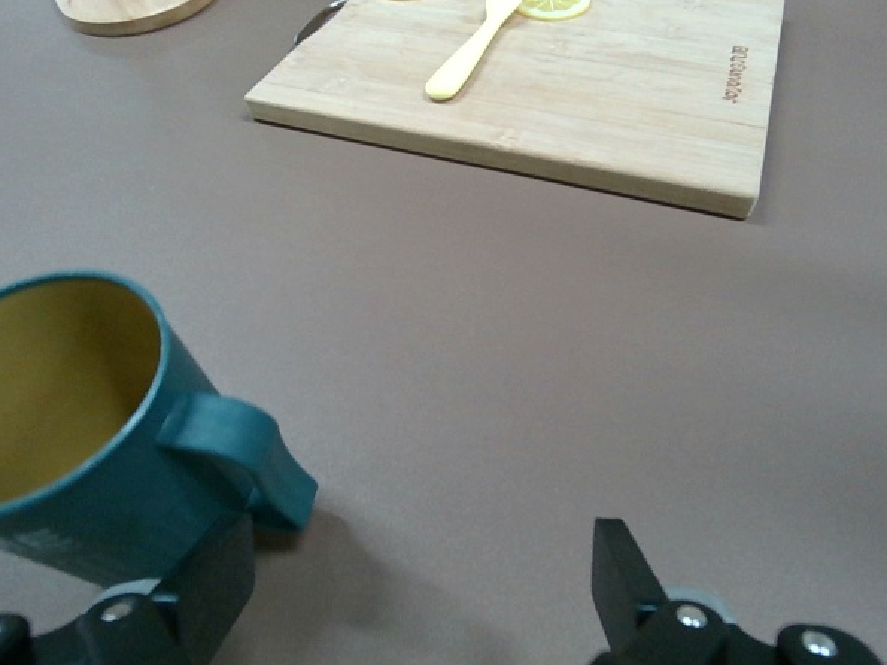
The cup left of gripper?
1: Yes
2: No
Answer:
1
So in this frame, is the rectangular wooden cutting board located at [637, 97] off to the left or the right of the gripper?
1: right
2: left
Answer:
1
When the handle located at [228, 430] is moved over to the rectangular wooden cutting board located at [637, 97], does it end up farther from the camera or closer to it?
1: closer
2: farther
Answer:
2
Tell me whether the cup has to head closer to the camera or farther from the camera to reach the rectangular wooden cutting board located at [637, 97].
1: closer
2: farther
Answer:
2
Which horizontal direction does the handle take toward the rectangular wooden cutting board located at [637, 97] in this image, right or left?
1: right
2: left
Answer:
1
